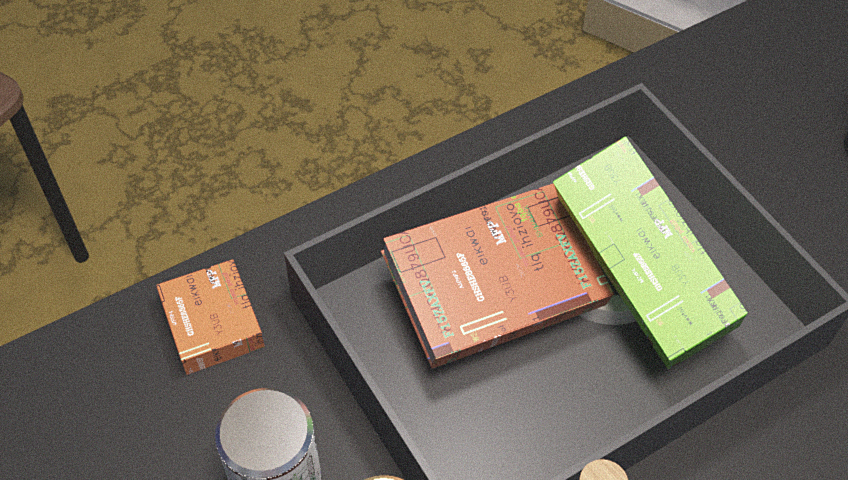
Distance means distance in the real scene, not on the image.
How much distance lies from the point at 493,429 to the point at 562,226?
19.4 centimetres

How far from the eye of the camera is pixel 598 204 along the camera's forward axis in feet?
3.00

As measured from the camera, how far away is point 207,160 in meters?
2.16

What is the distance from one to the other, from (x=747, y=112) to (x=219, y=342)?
60.9 cm

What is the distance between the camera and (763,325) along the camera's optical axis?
982 mm

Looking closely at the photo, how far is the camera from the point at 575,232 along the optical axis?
3.153ft

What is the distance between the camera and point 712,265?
2.899ft

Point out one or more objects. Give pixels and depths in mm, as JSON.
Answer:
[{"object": "can", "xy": [267, 438], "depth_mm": 796}]

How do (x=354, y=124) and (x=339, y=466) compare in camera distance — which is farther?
(x=354, y=124)

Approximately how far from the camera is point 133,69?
2.31 metres

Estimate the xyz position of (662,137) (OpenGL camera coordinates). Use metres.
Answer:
(0.238, 0.102, -1.055)

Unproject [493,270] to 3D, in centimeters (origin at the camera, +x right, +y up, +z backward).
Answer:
(6.1, -2.7, -93.4)

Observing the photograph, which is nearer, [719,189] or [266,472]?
[266,472]

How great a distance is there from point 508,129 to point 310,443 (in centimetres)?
45.3

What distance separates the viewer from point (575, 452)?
0.91m

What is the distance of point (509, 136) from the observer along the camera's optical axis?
1.11 metres

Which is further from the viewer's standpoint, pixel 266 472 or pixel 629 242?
pixel 629 242

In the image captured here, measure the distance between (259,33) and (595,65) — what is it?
753 mm
